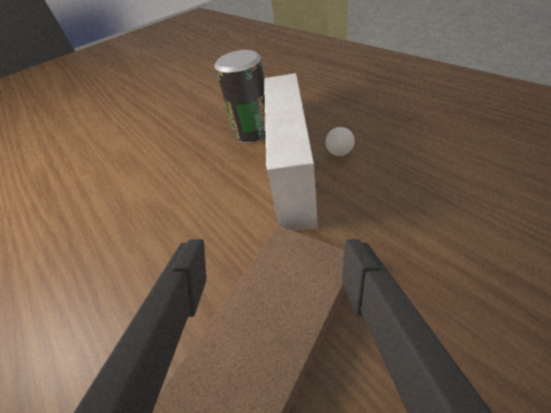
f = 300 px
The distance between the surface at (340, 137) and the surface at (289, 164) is 15.3 centimeters.
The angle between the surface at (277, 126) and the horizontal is 0 degrees.
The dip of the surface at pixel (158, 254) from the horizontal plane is 0 degrees.
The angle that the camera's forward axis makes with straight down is 44 degrees.
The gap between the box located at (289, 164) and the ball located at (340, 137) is 3.0 centimeters.
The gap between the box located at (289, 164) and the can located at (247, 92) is 0.9 centimeters.
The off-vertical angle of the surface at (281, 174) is 0 degrees.
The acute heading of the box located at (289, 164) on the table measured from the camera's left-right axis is 88 degrees.
